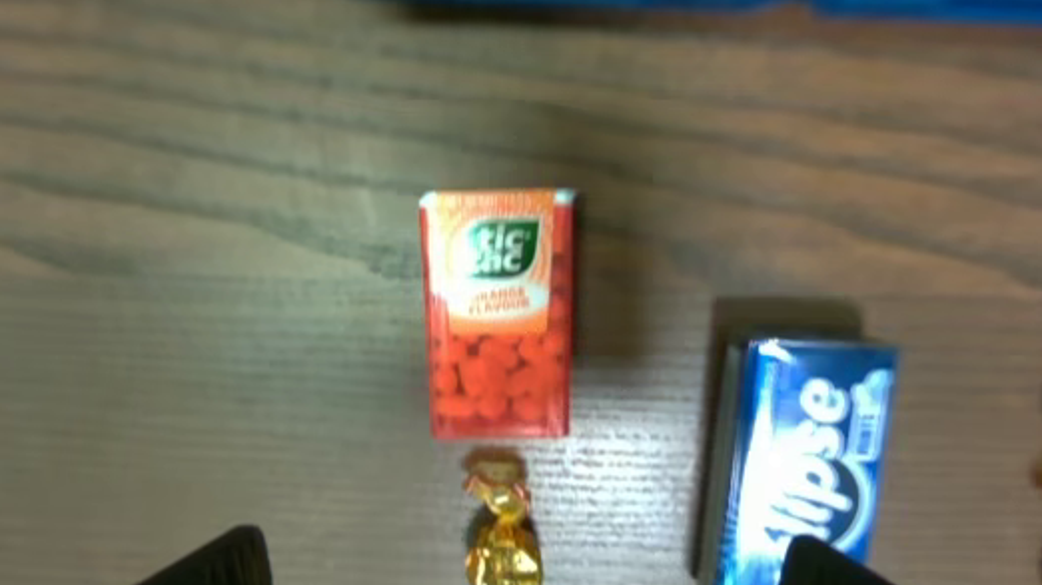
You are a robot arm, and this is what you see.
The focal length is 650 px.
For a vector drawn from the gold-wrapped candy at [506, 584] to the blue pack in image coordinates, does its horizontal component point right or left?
Right
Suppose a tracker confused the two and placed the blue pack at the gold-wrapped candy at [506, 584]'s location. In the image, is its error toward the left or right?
Left
